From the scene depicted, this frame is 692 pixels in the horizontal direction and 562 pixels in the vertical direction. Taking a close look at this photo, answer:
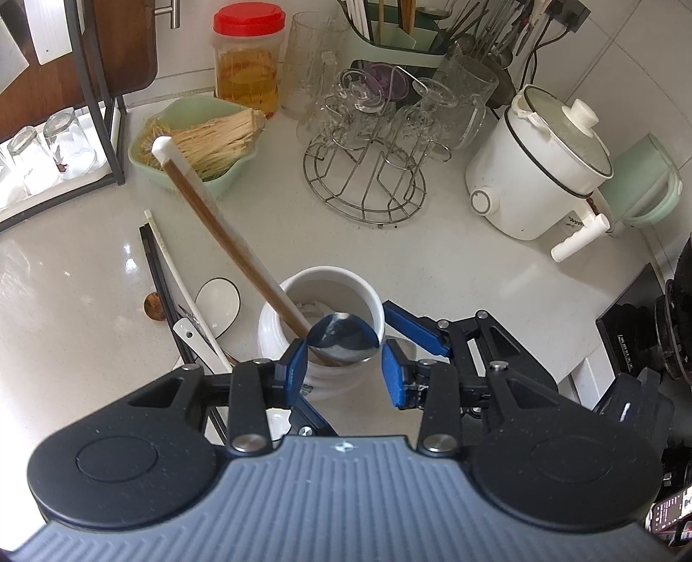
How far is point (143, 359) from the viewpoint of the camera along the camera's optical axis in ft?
0.851

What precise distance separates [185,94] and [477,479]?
573mm

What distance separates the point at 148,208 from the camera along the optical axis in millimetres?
328

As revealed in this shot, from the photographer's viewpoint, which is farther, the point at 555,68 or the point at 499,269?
the point at 555,68

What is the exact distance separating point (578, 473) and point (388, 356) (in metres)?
0.087

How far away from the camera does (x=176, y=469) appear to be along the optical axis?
0.155 feet

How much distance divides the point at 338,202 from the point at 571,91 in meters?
0.941

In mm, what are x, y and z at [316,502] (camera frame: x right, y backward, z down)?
(-5, -45, 39)

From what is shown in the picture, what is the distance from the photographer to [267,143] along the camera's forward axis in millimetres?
413

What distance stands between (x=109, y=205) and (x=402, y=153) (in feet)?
1.323

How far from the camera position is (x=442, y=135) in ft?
1.319

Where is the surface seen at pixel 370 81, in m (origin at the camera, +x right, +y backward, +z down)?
(0.029, -0.319, -0.213)

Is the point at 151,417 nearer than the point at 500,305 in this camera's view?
Yes

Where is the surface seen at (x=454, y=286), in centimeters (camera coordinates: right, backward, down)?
(13.5, -38.4, 1.8)

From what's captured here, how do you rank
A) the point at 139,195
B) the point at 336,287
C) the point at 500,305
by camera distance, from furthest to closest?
the point at 500,305 → the point at 139,195 → the point at 336,287

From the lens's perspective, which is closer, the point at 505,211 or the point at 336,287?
the point at 336,287

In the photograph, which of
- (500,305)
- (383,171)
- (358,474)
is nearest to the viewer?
(358,474)

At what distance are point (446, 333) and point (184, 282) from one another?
254 mm

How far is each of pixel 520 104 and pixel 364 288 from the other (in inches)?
13.33

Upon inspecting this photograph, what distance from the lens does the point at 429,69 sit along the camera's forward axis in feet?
1.357

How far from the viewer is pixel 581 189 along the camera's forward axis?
32.9 centimetres

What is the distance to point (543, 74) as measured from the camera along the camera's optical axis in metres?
0.631

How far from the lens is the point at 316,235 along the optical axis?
0.367 m
